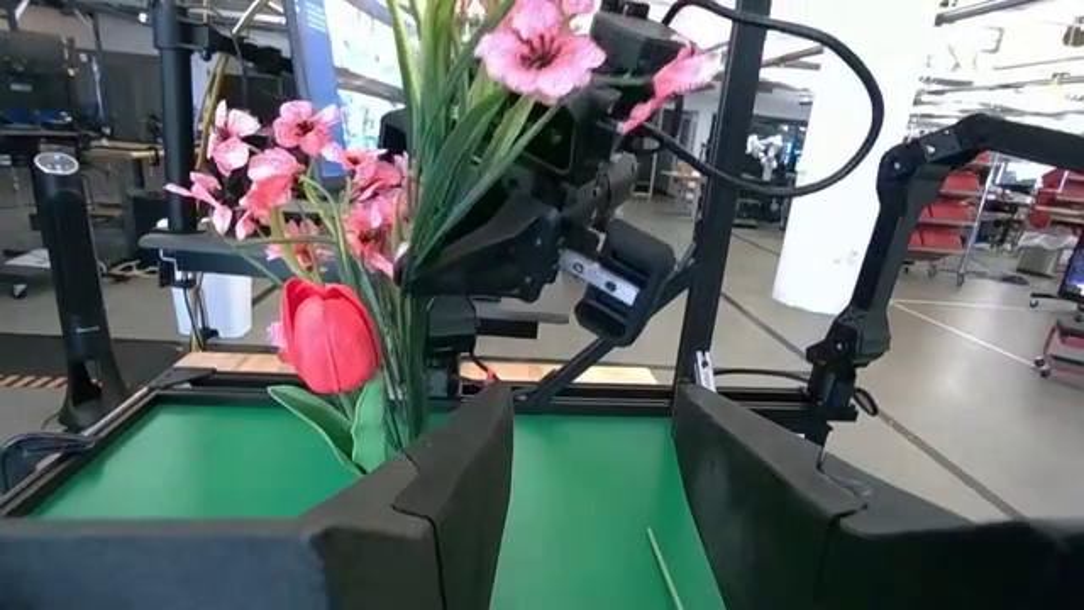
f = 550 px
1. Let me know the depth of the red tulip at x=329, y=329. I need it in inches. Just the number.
8.0
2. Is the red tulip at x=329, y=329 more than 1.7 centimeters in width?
Yes.
